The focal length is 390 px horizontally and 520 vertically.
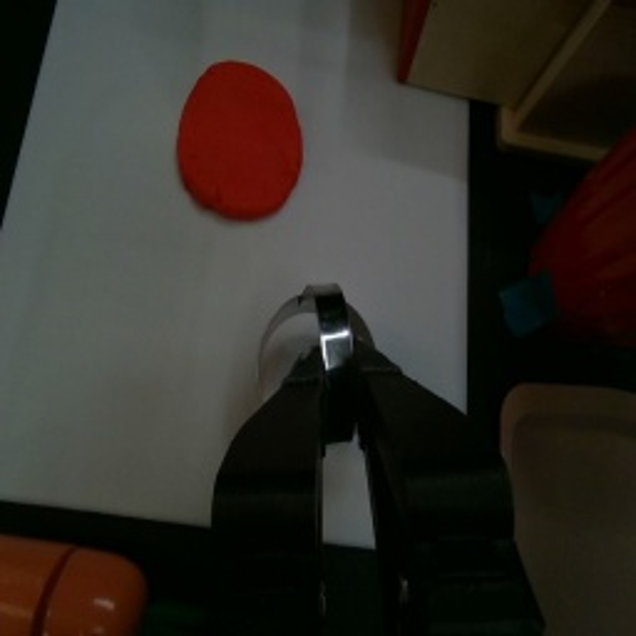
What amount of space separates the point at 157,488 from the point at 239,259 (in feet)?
0.324

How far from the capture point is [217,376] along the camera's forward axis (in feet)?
0.676

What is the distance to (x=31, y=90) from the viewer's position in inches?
8.87

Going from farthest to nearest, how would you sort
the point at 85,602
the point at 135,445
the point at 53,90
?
the point at 53,90
the point at 135,445
the point at 85,602

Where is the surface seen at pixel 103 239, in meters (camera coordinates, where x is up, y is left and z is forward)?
(0.033, 0.117, 0.212)

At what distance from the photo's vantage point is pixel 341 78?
246mm

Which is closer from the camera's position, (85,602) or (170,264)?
(85,602)

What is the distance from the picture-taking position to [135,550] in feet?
0.621

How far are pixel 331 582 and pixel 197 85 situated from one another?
219 millimetres

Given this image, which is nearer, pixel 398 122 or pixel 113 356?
pixel 113 356

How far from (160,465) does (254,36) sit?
0.200 m

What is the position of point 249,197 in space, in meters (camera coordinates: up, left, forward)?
(0.051, 0.037, 0.218)

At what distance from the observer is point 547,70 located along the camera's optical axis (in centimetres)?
21.3

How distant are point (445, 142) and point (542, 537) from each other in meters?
0.179

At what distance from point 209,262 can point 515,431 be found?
7.22 inches

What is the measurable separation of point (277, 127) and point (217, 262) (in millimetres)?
69

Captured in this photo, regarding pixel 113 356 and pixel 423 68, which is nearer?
pixel 113 356

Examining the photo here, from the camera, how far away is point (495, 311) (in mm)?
227

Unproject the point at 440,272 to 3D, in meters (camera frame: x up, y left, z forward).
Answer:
(0.021, -0.074, 0.229)

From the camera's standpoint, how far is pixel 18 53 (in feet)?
0.751

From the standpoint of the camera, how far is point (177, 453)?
0.646ft

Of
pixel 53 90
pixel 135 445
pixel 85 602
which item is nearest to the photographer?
pixel 85 602

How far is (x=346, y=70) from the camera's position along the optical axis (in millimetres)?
247
